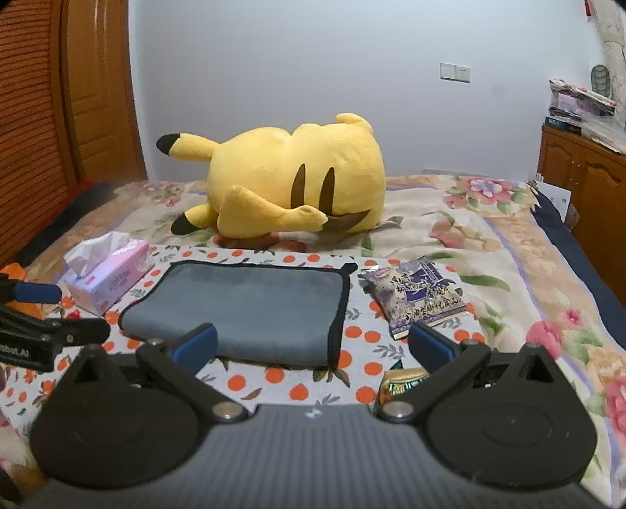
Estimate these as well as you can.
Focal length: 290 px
Of the spot at column 161, row 275 and the spot at column 80, row 179, the one farther from the camera is the spot at column 80, row 179.
In this image, the depth of the spot at column 430, row 220 is roughly twenty-five inches.
The distance between the lens and the spot at column 98, row 91 is forty-five inches.
Between the spot at column 356, row 460 and the spot at column 319, row 345, the more distant from the lens is the spot at column 319, row 345.
The range from the camera to the spot at column 155, row 336 is thirteen inches.
The spot at column 98, row 91 and the spot at column 356, row 460 sit about seventy-nine inches from each other.
The spot at column 155, row 336 and the spot at column 430, row 220 sit about twenty-four inches from each other.
